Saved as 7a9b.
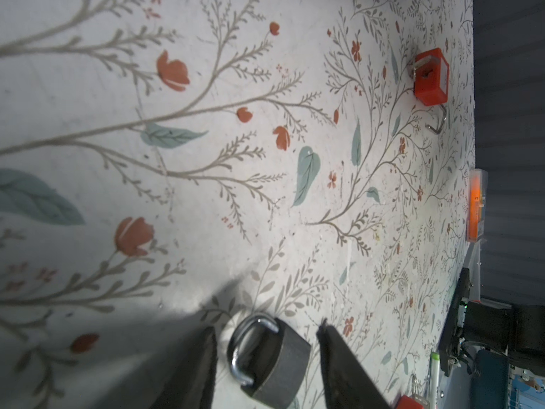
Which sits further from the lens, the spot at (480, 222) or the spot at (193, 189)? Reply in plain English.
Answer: Probably the spot at (480, 222).
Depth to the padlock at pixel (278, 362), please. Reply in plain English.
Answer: It's 4.3 inches away.
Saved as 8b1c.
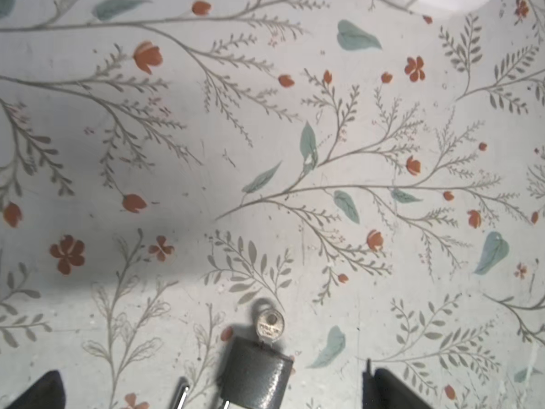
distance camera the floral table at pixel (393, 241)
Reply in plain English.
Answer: Around 8.2 inches.
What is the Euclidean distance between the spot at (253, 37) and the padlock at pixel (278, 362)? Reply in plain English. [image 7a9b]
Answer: Straight line: 5.3 inches.
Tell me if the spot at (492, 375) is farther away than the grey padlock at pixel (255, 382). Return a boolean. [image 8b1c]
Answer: True
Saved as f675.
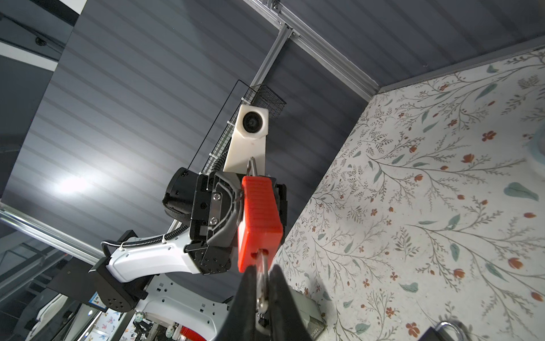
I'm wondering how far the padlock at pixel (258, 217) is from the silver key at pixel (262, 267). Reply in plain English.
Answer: Looks like 0.9 inches.
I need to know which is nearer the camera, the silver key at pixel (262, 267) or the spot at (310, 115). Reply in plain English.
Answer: That would be the silver key at pixel (262, 267).
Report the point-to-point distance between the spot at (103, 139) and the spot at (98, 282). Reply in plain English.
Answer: Roughly 19.1 inches.
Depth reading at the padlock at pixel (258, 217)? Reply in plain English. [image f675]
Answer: I'd estimate 4.3 inches.
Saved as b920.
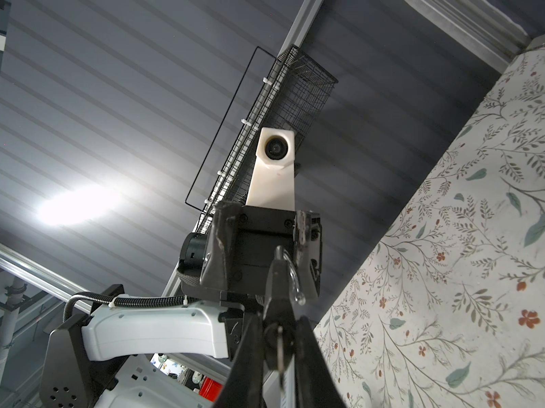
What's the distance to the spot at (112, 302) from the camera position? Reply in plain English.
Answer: That's 12.6 inches.
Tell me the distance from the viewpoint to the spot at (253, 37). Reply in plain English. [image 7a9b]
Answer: Close to 4.1 inches.
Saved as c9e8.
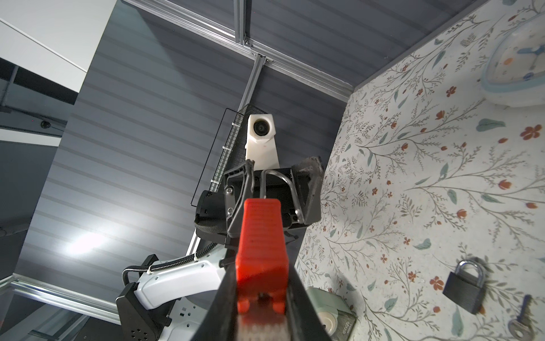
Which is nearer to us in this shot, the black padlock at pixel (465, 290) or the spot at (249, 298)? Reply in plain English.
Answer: Pretty sure it's the spot at (249, 298).
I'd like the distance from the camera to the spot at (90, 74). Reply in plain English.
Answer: The spot at (90, 74) sits about 26.7 inches away.
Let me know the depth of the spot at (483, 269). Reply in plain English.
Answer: The spot at (483, 269) sits about 8.5 inches away.
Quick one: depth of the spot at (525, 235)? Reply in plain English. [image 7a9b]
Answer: The depth is 23.2 inches.
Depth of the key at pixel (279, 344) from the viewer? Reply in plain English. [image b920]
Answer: 3.0 inches or so.
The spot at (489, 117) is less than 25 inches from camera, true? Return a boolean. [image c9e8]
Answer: True
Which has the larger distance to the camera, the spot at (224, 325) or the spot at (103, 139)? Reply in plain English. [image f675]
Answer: The more distant is the spot at (103, 139).
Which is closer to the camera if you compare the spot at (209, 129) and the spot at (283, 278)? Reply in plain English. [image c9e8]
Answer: It looks like the spot at (283, 278) is nearer.
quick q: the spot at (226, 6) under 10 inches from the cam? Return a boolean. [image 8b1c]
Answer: True
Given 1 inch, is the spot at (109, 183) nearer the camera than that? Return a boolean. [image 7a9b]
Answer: False
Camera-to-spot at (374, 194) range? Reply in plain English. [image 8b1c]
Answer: That's 8.1 inches.
